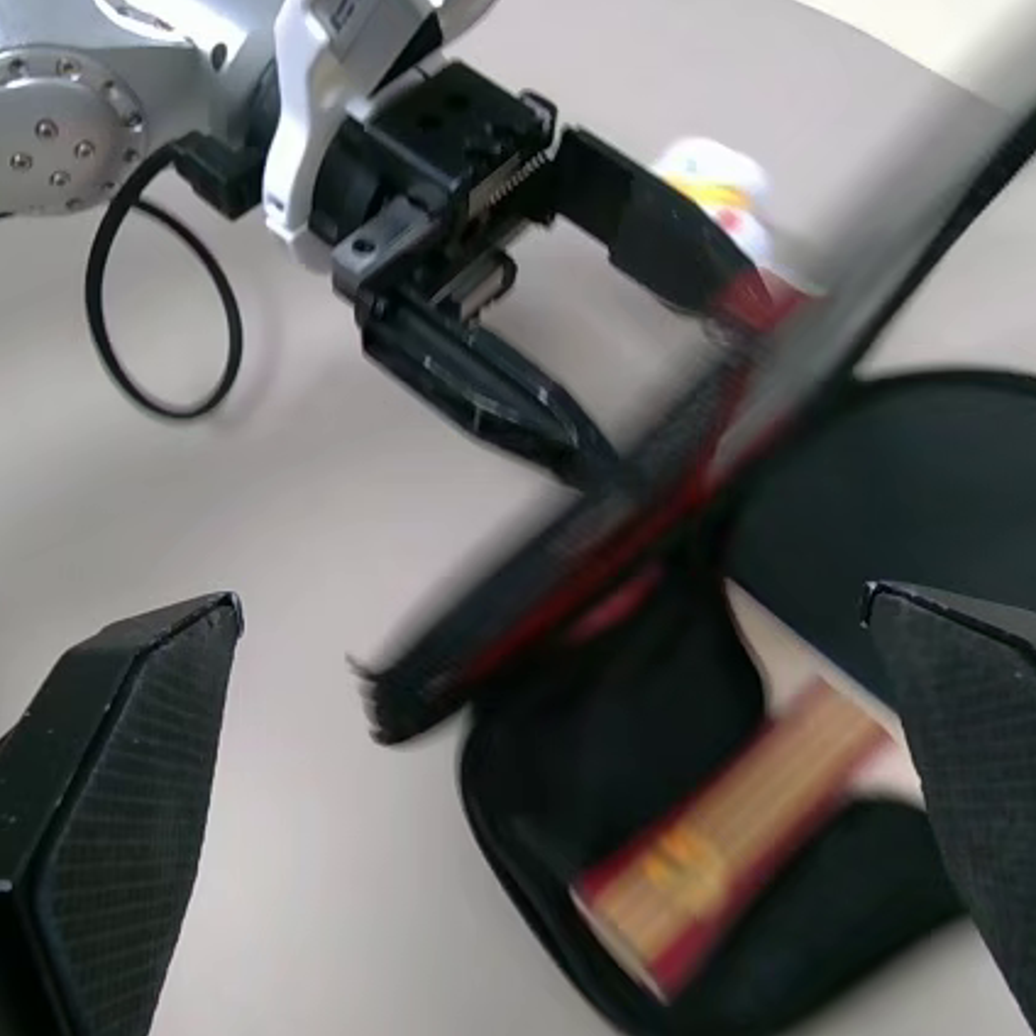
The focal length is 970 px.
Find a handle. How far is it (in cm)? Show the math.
Pixel: (756, 814)
Opposite edges: (611, 953), (862, 702)
Apparent size = √((862 - 611)² + (953 - 702)²) = 355 px
Real size ≈ 10.1 cm
Depth = focal length × real size / apparent size = 970 × 10.1 / 355 = 27.6 cm
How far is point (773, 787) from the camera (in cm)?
26.4
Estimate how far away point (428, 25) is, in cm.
23.0
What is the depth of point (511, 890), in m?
0.263
